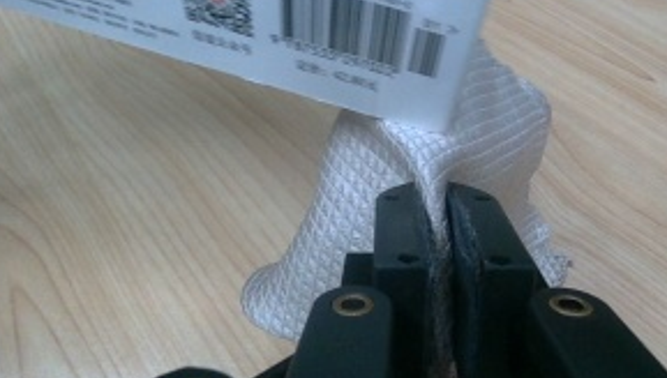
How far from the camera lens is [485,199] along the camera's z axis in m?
0.095

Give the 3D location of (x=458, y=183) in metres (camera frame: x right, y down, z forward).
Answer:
(0.026, -0.001, 0.104)

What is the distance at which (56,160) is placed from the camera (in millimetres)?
247

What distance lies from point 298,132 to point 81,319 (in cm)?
11.7

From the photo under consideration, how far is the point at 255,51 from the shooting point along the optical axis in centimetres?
10.6

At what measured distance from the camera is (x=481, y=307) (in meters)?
0.074

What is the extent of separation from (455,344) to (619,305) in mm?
119

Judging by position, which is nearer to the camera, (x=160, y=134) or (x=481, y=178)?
(x=481, y=178)

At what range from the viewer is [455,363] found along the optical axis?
0.084 metres

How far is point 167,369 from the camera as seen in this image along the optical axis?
0.178 metres

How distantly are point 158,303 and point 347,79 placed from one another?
13.1 cm

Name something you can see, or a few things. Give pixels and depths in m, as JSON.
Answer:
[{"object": "white cloth", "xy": [471, 137], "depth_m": 0.106}]

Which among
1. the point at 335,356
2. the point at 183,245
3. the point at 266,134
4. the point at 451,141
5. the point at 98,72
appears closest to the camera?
the point at 335,356

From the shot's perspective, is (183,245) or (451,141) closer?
(451,141)

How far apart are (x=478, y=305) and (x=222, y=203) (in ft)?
0.528

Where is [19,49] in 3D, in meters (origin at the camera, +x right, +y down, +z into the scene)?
(-0.178, -0.079, 0.305)

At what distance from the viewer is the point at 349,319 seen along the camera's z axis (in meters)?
0.069

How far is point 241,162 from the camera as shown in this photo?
9.15 inches
